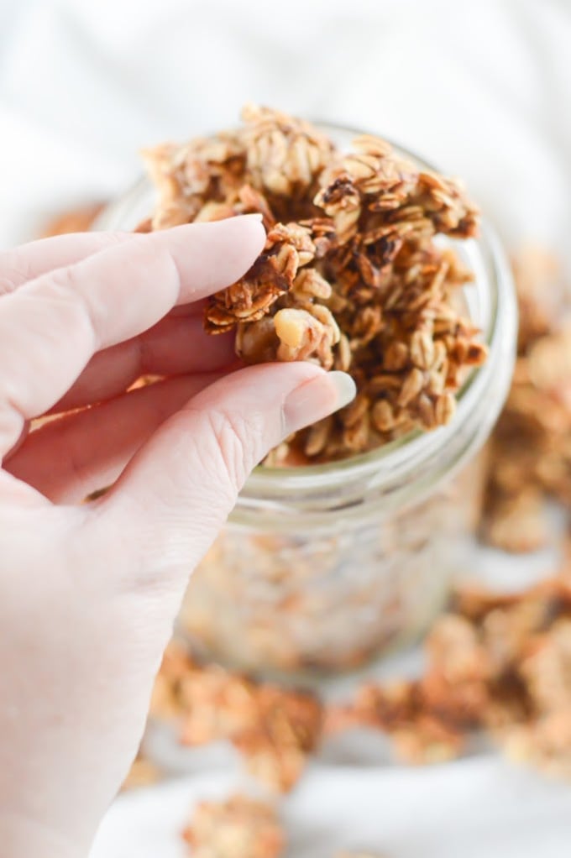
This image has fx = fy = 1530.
Is the jar rim in excess of 50 centimetres from the lens?
No
Which is nearest the camera out of the surface at column 17, row 71 and the surface at column 274, row 591? Tell me briefly.
The surface at column 274, row 591 is closer.
Could you tell me how far apart the surface at column 354, row 458 and the jar rim at column 466, row 398 really are? Tell me briefly.
Straight line: 3.0 centimetres.
Taking depth into account, what's the distance between the surface at column 274, row 591 and the surface at column 371, row 416? Tell me briefly.
Straight line: 6.9 centimetres.
I'd like the distance from the camera to the surface at column 354, row 458. Tell me briefly.
Depth: 29.2 centimetres.
Give me the range from the camera to the surface at column 371, row 416. Tell me briefly.
It's roughly 29.0 centimetres from the lens.
